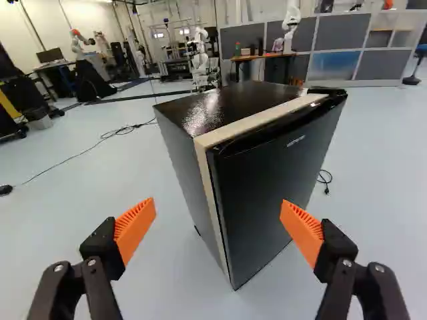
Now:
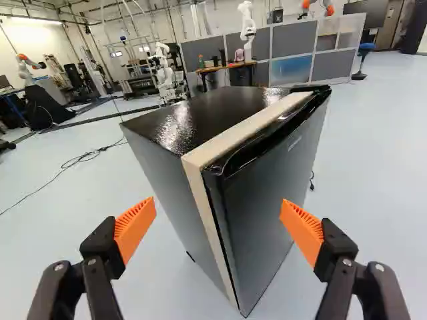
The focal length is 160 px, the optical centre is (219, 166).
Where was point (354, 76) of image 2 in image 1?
[406, 80]
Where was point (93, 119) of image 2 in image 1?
[131, 97]
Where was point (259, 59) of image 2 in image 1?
[299, 50]
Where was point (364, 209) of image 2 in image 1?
[378, 222]
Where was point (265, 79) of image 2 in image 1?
[303, 72]
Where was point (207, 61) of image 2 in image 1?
[244, 49]
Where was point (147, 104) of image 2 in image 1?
[180, 88]
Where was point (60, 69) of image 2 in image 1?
[107, 46]
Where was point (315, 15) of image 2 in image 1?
[373, 7]
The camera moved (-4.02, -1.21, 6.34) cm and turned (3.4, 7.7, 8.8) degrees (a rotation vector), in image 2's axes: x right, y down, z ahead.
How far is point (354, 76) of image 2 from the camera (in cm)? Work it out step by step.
Match in image 1: (406, 80)
Lens distortion: too large to triangulate
Estimated depth ≈ 357.4 cm
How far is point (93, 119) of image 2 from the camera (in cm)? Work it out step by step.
Match in image 1: (131, 97)
Lens distortion: small
Corrected for the turn = (131, 97) rotated by (-3.4, -7.7, -8.8) degrees = (93, 119)
Disparity in x = 93 - 93 = 0 px, too small to triangulate
Estimated depth ≈ 399.5 cm
